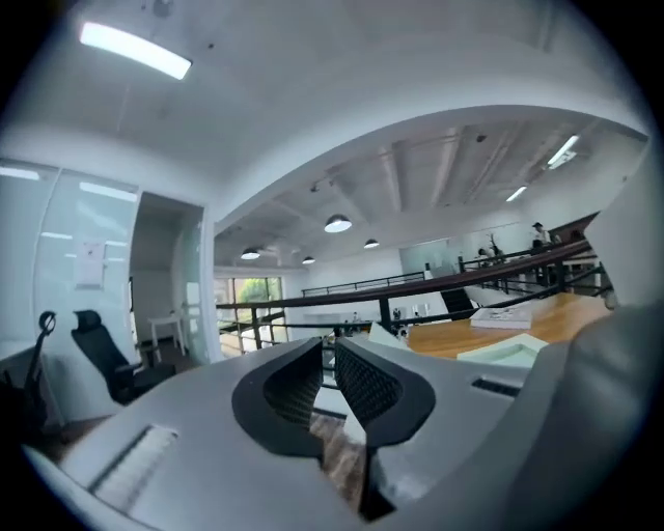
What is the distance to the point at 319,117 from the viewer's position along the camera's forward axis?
4.129ft

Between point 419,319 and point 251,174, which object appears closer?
point 419,319

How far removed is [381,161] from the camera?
10.671 ft

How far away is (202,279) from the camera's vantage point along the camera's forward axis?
1.665m

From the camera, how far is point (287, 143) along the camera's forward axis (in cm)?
143.0

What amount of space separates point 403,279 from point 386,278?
69.5cm

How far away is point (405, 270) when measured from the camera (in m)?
6.117

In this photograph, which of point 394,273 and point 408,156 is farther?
point 394,273

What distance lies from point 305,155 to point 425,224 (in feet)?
19.857

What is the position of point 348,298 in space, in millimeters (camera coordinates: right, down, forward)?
(130, 256, 1070)

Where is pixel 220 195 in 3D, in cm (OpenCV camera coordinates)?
(-167.0, -101.8, 200.5)

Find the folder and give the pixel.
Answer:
(499,351)

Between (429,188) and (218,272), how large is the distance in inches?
291.18

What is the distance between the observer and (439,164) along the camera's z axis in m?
3.310

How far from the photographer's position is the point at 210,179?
6.102ft

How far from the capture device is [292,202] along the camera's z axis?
13.856 feet

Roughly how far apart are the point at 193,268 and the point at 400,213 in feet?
22.508

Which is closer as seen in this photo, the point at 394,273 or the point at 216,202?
the point at 216,202
